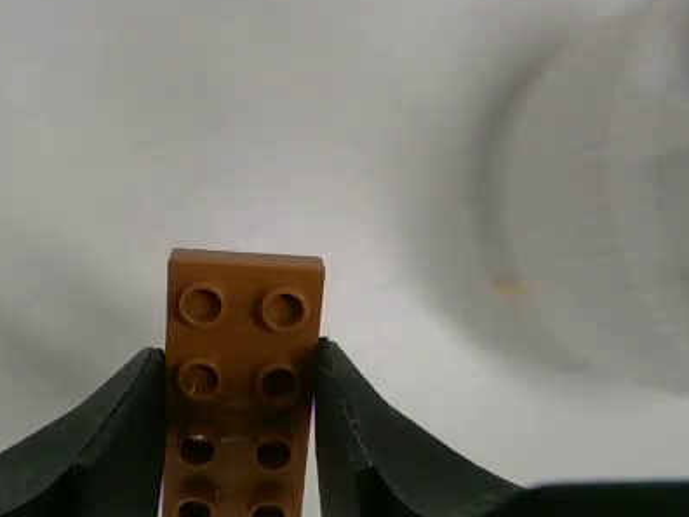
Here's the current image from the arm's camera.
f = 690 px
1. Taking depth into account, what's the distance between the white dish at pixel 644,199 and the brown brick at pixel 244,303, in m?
0.145 m
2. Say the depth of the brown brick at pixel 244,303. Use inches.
5.3 in
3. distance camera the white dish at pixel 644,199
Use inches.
8.7 in
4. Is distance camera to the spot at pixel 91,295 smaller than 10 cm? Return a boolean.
False
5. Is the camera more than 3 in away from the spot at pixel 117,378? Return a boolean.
True
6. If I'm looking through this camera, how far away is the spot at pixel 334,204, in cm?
27.8 cm
